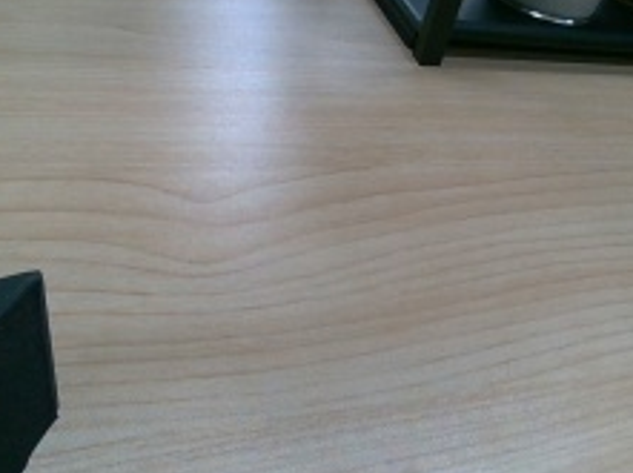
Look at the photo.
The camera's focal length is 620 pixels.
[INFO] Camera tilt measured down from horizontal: 42°
